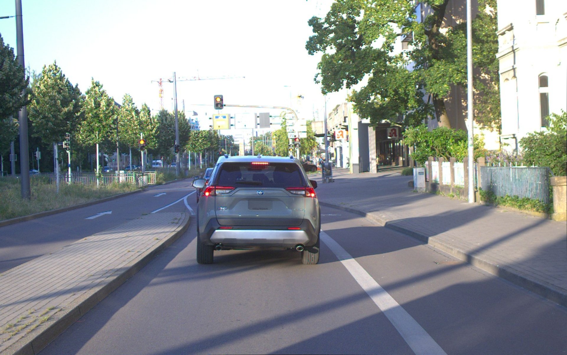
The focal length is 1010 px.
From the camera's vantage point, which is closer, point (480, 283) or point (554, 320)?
point (554, 320)

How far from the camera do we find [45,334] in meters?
8.45

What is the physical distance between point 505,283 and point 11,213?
18.6m

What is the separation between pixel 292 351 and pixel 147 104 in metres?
69.2

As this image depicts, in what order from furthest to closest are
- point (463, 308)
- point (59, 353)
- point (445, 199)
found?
point (445, 199)
point (463, 308)
point (59, 353)

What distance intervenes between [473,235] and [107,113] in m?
38.5

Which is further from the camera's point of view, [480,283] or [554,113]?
[554,113]

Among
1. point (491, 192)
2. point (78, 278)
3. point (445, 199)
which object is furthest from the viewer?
point (445, 199)

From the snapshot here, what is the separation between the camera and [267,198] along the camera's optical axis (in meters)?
14.1

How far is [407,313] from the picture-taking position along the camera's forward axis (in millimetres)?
10538

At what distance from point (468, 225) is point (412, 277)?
8838 millimetres

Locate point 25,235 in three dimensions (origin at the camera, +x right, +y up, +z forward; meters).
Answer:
(-5.91, -1.40, 23.36)

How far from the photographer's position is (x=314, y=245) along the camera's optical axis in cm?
1430

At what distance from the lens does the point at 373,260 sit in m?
16.7

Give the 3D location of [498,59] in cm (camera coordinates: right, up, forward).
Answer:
(963, 505, 4498)

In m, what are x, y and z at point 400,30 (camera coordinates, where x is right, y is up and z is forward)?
(4.73, 5.69, 40.33)

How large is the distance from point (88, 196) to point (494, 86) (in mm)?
20538

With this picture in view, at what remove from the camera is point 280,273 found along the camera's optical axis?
1442 cm

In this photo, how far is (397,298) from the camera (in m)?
11.8

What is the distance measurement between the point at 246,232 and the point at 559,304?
4.57 metres

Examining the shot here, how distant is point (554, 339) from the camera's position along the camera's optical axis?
29.6 feet

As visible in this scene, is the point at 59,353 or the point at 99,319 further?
the point at 99,319

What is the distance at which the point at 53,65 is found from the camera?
45.3m
